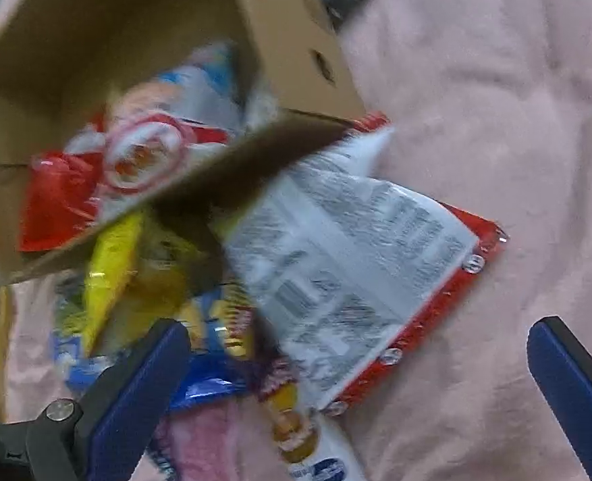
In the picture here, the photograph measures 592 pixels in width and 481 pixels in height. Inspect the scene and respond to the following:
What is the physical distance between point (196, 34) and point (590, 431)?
299mm

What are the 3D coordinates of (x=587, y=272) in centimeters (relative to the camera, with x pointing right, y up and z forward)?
(10.9, -1.5, 12.9)

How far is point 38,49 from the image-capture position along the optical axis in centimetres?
27.1

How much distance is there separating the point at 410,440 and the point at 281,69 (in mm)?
155

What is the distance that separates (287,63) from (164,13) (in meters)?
0.189

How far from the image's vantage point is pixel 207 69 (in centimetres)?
22.6

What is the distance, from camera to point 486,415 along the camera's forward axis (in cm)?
13.8

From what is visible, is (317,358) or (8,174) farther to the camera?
(8,174)

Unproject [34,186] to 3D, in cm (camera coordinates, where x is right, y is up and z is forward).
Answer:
(-20.7, 3.6, 27.8)

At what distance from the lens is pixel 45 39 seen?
0.264 m

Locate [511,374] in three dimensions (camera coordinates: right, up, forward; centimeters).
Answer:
(8.0, -5.4, 13.9)

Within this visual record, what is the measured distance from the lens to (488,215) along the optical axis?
0.164 meters

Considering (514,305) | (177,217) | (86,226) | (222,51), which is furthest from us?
(86,226)

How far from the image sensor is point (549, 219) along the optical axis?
0.147 metres

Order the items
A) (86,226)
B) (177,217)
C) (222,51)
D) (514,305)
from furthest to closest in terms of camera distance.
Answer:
(86,226) → (222,51) → (177,217) → (514,305)

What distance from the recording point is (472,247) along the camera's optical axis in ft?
0.499

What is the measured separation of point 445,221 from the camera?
15.2cm

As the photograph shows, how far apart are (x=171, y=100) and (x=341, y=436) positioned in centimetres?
18.9

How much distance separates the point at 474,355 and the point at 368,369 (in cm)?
4.3

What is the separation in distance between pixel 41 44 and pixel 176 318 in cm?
25.6

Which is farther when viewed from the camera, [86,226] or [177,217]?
[86,226]

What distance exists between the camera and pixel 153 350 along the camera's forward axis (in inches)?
3.81
